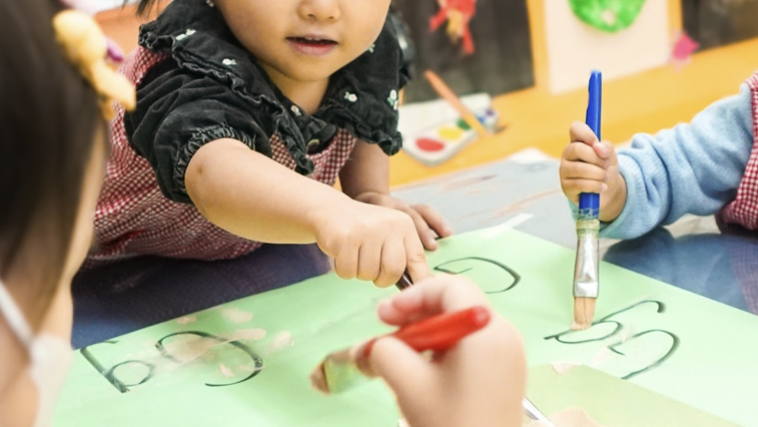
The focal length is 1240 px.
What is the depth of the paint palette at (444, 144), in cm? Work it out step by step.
Opposite edges: (409, 155), (475, 130)
Real span: about 7.6 cm
Span in the image = sqrt((475 - 409)^2 + (155 - 130)^2) = 71 px
Distance = focal length * real span / span in the image = 1240 * 7.6 / 71 = 132.7 cm
